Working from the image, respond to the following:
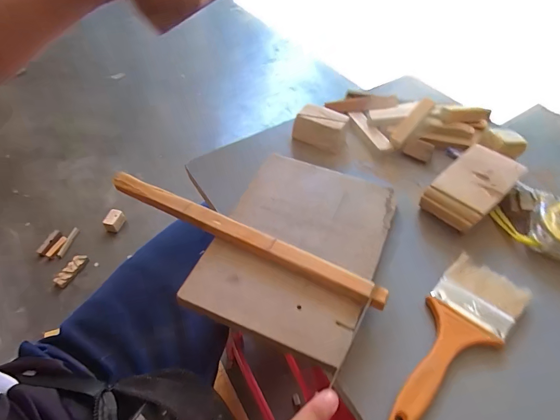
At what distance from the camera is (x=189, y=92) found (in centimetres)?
171.8

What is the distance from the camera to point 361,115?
517 mm

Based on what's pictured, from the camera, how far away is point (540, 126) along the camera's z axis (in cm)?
120.3

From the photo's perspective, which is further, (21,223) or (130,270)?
(21,223)

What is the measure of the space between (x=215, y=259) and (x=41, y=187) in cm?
111.6

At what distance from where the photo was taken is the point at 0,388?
0.318 meters

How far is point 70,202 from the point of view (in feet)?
3.672

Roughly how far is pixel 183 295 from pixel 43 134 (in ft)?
4.628

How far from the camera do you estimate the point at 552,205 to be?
1.247 feet

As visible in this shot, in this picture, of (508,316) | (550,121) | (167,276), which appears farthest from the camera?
(550,121)

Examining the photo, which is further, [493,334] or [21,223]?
[21,223]

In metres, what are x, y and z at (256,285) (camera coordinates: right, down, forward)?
(-0.023, 0.073, 0.320)

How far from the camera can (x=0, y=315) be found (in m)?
0.850

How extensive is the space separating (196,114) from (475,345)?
1.637 m

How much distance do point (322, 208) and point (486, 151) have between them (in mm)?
193

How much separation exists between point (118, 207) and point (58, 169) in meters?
0.422

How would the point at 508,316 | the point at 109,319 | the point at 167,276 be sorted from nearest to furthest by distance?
the point at 508,316, the point at 109,319, the point at 167,276

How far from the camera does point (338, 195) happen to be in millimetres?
401

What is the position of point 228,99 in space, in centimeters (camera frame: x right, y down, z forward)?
(-23.0, -46.7, 154.7)

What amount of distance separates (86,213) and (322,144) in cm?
91.6

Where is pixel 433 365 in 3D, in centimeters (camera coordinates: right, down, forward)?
(12.8, 13.2, 28.9)

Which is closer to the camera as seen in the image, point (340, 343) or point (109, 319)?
point (340, 343)

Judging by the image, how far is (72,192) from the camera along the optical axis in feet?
3.722
